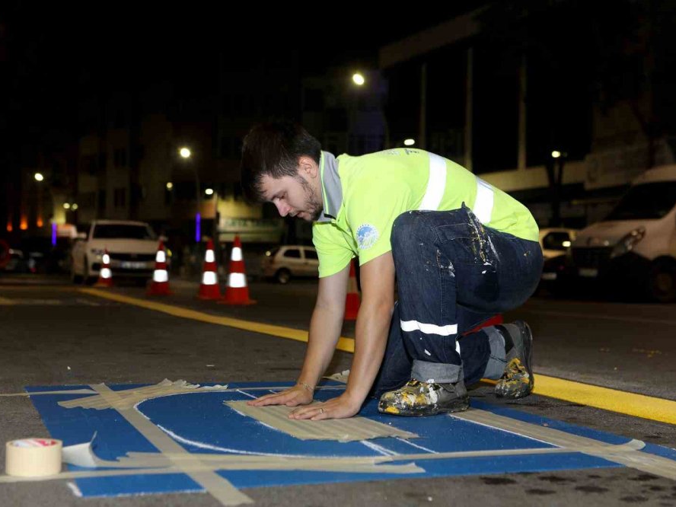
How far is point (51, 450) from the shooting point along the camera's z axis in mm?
3347

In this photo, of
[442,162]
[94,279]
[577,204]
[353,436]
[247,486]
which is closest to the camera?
[247,486]

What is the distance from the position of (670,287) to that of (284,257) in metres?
21.2

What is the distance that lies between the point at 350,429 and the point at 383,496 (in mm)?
1032

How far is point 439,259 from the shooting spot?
4660mm

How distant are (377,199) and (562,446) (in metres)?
1.24

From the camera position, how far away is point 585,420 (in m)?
4.81

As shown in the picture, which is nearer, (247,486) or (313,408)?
(247,486)

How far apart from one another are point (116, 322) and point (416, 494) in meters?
8.28

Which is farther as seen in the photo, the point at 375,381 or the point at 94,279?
the point at 94,279

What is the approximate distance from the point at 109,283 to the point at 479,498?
20.9m

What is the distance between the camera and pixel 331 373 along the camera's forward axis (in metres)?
6.74

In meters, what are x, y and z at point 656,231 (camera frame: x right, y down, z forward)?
(5.53, -0.39, 18.82)

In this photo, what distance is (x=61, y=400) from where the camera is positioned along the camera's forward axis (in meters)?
5.16

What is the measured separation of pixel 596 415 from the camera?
500cm

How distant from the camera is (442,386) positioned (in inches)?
185

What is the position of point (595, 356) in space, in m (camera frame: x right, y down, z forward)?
(1.92, 0.77, 8.10)

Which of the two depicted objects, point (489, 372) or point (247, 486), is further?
point (489, 372)

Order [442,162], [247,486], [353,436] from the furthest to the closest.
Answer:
[442,162] > [353,436] > [247,486]

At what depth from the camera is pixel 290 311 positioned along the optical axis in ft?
45.1

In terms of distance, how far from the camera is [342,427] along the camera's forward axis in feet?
14.0

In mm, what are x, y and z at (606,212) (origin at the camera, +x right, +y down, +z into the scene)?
(9256, -1431, 37442)

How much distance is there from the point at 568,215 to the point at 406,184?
38.3m
